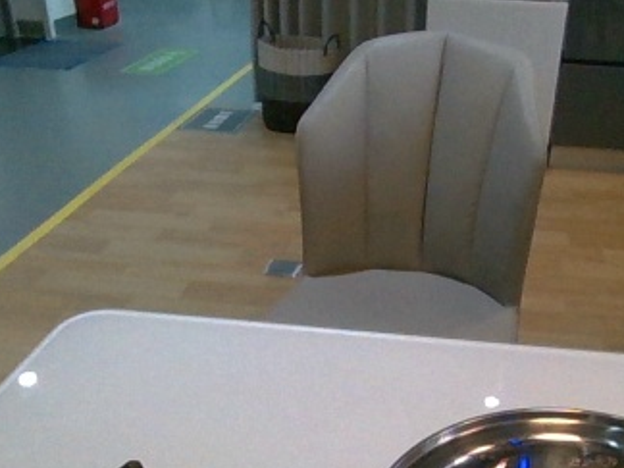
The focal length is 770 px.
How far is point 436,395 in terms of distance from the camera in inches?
28.19

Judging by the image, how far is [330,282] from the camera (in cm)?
156.8

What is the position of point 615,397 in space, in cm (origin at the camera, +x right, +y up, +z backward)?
(29.3, -15.7, -70.4)

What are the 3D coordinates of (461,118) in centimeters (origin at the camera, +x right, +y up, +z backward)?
(28.5, 21.7, -147.7)

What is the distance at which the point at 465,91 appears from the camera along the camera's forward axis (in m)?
1.467

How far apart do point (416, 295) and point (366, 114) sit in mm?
363

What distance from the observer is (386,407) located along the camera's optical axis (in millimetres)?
703

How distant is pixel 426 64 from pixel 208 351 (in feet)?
2.917

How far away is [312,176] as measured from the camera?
152.1 centimetres

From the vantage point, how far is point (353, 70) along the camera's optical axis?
4.911 ft

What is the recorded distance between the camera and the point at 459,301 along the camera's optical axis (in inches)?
58.20

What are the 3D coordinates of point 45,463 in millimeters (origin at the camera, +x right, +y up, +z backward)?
(-222, -192, -647)

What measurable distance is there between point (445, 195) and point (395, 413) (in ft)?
2.904

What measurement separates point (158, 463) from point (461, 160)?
1.001m

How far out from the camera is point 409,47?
1494mm

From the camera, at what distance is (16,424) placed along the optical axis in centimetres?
69.5
